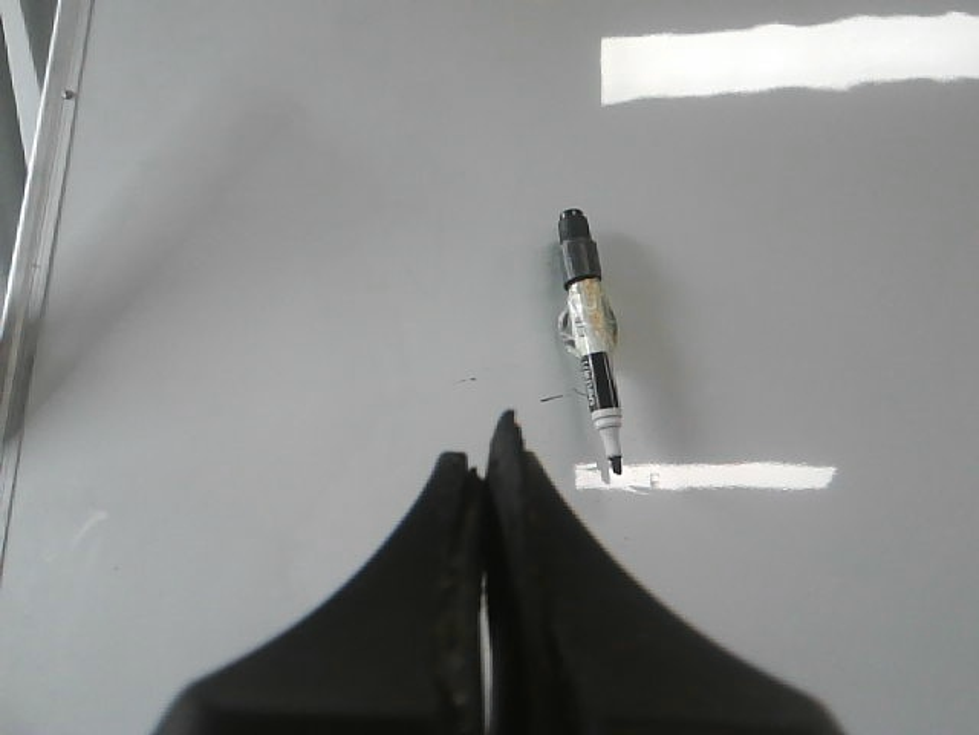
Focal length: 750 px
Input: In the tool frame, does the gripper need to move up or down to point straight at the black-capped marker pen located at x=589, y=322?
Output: down
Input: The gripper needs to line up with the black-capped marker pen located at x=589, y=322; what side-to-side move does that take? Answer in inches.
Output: 2.1in right
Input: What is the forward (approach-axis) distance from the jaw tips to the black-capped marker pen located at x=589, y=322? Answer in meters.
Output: 0.249m
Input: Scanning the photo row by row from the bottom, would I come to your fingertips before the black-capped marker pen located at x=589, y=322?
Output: yes
